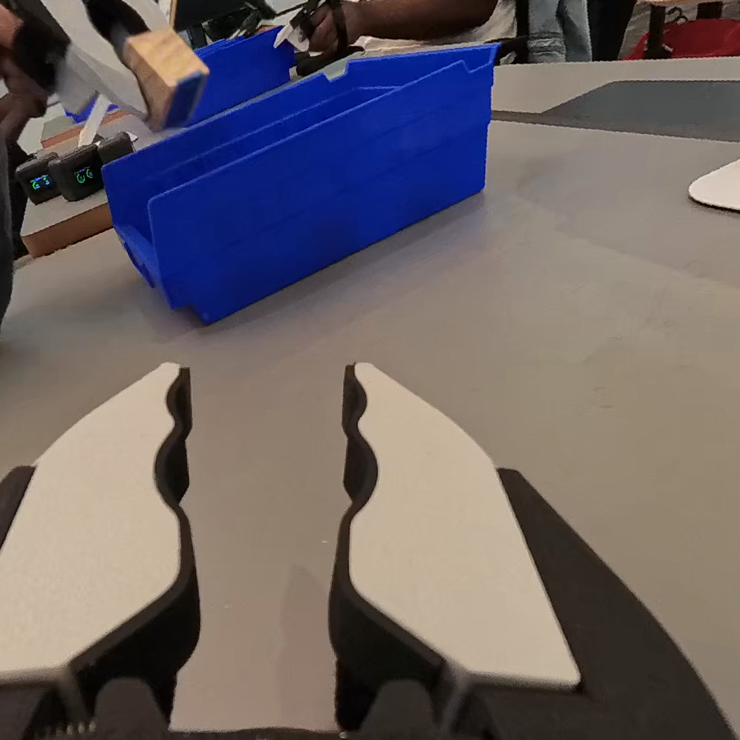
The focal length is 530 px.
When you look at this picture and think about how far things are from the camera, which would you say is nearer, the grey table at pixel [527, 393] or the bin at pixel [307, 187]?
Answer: grey table
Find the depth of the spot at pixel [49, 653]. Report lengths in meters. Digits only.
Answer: 0.055
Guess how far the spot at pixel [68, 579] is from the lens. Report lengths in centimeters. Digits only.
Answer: 6.4
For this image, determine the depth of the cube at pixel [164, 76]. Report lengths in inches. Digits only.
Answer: 12.8
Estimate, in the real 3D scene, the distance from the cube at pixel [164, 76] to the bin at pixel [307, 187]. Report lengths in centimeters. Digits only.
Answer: 11.4
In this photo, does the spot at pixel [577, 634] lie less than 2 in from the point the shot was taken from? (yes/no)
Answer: no
